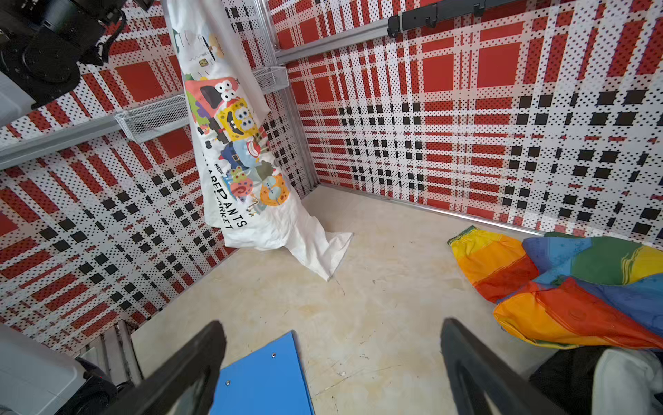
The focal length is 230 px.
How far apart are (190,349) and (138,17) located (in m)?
0.76

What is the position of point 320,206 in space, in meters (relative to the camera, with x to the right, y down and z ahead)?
(-0.054, 0.013, 0.840)

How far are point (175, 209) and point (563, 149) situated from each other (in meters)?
0.95

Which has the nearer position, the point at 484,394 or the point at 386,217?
the point at 484,394

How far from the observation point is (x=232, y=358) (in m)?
0.46

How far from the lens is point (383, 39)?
0.56 meters

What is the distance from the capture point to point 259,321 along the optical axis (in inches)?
20.39

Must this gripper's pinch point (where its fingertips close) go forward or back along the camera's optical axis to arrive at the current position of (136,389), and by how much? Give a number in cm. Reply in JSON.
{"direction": "back", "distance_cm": 3.3}

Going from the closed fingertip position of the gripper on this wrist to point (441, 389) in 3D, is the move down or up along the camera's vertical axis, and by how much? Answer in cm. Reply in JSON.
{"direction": "down", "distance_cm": 21.4}

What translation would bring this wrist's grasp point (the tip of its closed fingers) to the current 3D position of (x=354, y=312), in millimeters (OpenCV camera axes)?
(39, 163, 390)

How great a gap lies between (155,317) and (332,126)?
0.73 meters

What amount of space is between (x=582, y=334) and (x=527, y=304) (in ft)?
0.17

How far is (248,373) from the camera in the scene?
1.399 feet

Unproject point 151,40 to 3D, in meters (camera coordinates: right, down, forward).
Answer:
(-0.444, -0.365, 0.558)

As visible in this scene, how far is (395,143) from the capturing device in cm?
70.1

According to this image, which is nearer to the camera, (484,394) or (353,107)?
(484,394)

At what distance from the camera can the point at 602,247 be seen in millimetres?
343

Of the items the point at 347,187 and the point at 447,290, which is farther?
the point at 347,187

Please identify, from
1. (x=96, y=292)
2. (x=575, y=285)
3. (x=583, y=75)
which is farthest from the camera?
(x=96, y=292)

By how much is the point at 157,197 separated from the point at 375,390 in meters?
0.67

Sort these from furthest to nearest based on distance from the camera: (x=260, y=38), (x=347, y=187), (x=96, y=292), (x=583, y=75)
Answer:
(x=347, y=187)
(x=260, y=38)
(x=96, y=292)
(x=583, y=75)

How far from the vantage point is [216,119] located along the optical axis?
434 millimetres

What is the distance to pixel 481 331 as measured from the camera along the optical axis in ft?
1.32

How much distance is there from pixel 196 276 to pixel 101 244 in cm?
25.6

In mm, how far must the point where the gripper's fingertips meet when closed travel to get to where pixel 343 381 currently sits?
374

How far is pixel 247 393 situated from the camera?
1.317ft

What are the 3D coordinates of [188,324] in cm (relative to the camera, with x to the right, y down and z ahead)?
(-35.3, 27.3, 55.6)
